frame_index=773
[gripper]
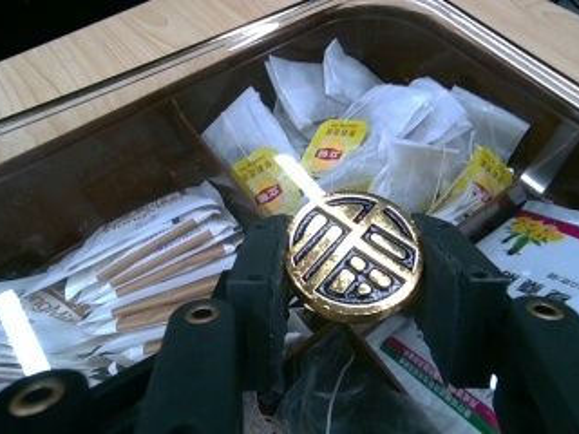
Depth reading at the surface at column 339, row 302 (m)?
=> ~0.08 metres
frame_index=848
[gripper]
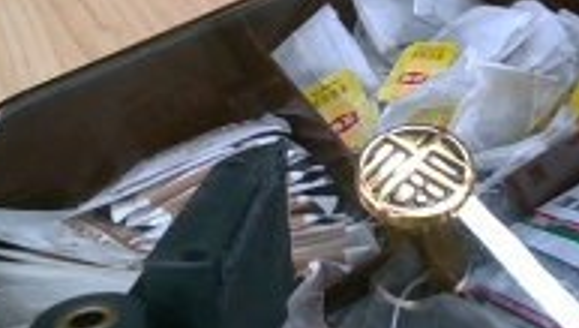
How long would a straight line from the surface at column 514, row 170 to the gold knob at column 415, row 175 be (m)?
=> ~0.05 metres
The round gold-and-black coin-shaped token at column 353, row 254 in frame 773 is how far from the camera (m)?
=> ~0.09 metres
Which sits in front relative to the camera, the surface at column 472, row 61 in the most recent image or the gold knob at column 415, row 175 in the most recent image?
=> the gold knob at column 415, row 175 in the most recent image
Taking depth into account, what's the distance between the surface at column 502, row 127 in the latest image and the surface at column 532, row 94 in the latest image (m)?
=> ~0.02 metres
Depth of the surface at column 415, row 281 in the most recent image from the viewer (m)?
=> ~0.19 metres
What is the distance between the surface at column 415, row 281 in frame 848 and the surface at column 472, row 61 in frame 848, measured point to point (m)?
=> ~0.09 metres
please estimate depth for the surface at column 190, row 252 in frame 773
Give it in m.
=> ~0.16 metres
